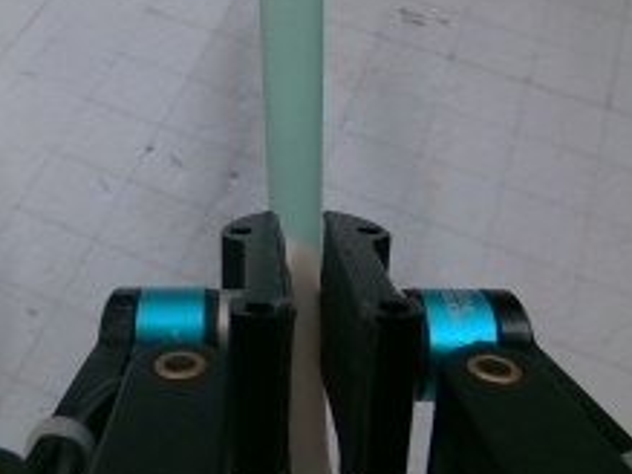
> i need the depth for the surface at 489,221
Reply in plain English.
The z-distance from the camera to the surface at 489,221 is 17.3 cm.
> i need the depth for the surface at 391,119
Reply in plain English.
The z-distance from the camera to the surface at 391,119 is 18.4 cm.
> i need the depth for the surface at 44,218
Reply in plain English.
The z-distance from the camera to the surface at 44,218 is 15.7 cm.
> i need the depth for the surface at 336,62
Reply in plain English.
The z-distance from the camera to the surface at 336,62 is 19.2 cm.
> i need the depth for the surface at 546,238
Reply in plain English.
The z-distance from the camera to the surface at 546,238 is 17.2 cm.
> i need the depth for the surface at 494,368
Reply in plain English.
The z-distance from the camera to the surface at 494,368 is 7.6 cm.
